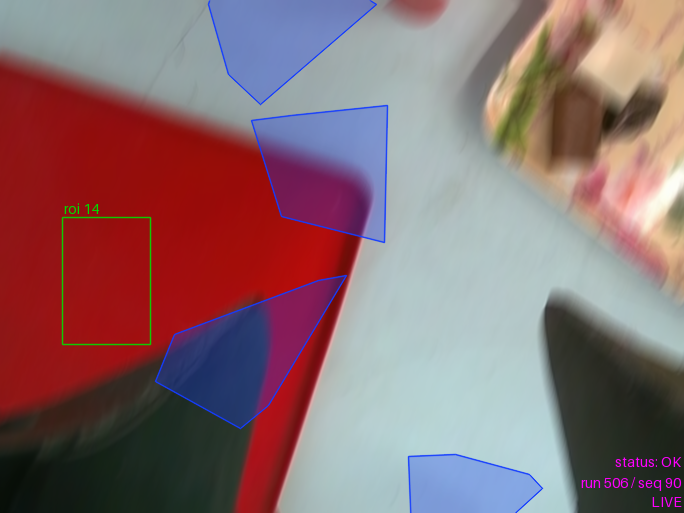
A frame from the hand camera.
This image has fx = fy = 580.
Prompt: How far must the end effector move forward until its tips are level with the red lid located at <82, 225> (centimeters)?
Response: The red lid located at <82, 225>: 10.4cm.

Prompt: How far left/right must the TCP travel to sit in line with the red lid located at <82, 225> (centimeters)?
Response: From here, 15.9cm left.

